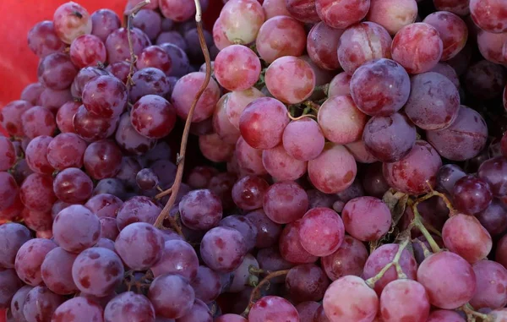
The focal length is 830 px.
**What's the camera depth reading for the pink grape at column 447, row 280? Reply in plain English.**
Roughly 296 millimetres from the viewpoint.

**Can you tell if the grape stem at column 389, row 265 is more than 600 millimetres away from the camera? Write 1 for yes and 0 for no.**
0

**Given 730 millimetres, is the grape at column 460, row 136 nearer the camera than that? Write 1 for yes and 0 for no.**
1

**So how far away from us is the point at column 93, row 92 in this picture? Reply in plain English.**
It's roughly 350 millimetres from the lens.

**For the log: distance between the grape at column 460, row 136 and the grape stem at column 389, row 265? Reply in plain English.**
Somewhere around 59 millimetres.

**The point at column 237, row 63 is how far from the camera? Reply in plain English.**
The point at column 237, row 63 sits about 343 millimetres away.

